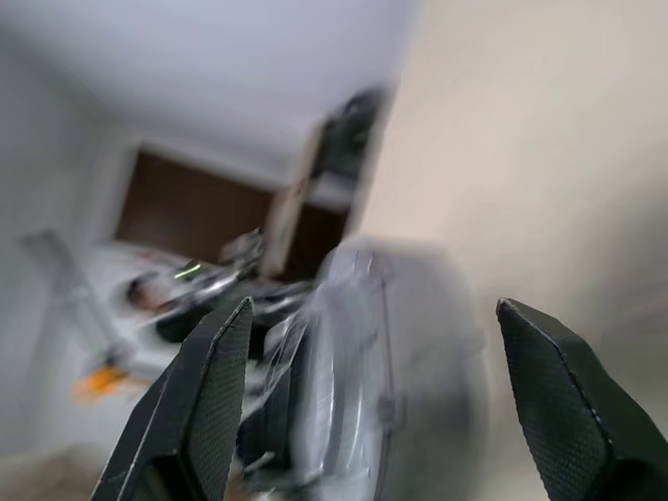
(1) What depth would a depth sensor at the camera report for the spot at pixel column 523, row 316?
(A) 58 millimetres
(B) 36 millimetres
(C) 91 millimetres
Solution: (C) 91 millimetres
(2) What is the depth value of the spot at pixel column 532, row 386?
(A) 40 millimetres
(B) 85 millimetres
Solution: (B) 85 millimetres
(3) How far away does the spot at pixel column 213, row 356 sit from the point where this was shot?
(A) 78 millimetres
(B) 15 millimetres
(C) 26 millimetres
(D) 45 millimetres
Solution: (A) 78 millimetres
(4) What's the distance from my viewpoint to the spot at pixel column 577, row 384?
(A) 71 millimetres
(B) 103 millimetres
(C) 215 millimetres
(D) 149 millimetres
Solution: (A) 71 millimetres
(5) What's the z-distance of the spot at pixel column 152, row 437 from the camera?
(A) 105 millimetres
(B) 63 millimetres
Solution: (B) 63 millimetres
(6) From where the camera stands, is the spot at pixel column 588, row 460 or the spot at pixel column 387, row 330 closer?
(A) the spot at pixel column 387, row 330
(B) the spot at pixel column 588, row 460
Solution: (B) the spot at pixel column 588, row 460
(7) what's the real distance the spot at pixel column 213, row 356 to the spot at pixel column 387, row 330
(A) 10 millimetres
(B) 73 millimetres
(C) 37 millimetres
(D) 19 millimetres
Solution: (C) 37 millimetres
(8) Give me the direct distance from the spot at pixel column 532, row 386 to the spot at pixel column 523, row 316.
(A) 15 millimetres
(B) 28 millimetres
Solution: (A) 15 millimetres
